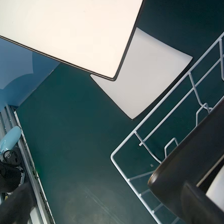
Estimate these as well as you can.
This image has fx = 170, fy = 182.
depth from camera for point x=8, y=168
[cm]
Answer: Looking through the camera, point x=8, y=168 is about 47.1cm away.
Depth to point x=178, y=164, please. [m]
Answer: Along the camera's viewing axis, point x=178, y=164 is 0.183m out.
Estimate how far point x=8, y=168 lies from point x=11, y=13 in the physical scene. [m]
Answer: distance from point x=11, y=13 to point x=8, y=168 is roughly 0.404m
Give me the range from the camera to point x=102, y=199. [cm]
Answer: The camera is separated from point x=102, y=199 by 41.0cm.
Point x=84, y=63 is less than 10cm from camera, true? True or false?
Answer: False
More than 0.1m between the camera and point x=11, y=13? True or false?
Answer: True
